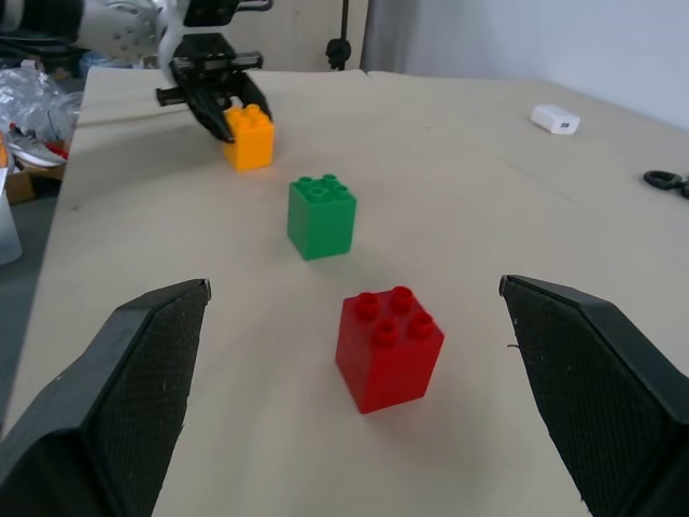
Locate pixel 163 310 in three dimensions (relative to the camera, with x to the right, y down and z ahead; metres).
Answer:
(-0.032, 0.010, 0.076)

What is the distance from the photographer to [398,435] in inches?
6.62

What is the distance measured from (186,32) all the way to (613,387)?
0.396m

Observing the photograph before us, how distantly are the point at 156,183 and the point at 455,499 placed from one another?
11.18 inches

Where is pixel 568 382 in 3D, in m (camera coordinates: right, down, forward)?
(0.042, 0.023, 0.076)

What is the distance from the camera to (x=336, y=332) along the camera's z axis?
0.694 ft

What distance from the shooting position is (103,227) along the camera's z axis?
0.266m

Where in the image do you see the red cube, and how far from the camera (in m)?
(388, 346), 0.157 m

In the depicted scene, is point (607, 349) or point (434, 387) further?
point (434, 387)

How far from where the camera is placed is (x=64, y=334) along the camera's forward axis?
0.193 metres

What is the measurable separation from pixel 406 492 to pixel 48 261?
21.9 centimetres

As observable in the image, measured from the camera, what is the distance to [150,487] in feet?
0.224

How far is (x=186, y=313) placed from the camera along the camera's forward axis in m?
0.085

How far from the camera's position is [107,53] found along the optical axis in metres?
0.362

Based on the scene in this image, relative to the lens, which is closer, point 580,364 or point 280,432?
point 580,364

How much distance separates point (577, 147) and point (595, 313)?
1.683 ft

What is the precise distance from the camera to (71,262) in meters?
0.235

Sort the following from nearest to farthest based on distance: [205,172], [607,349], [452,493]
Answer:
[607,349]
[452,493]
[205,172]
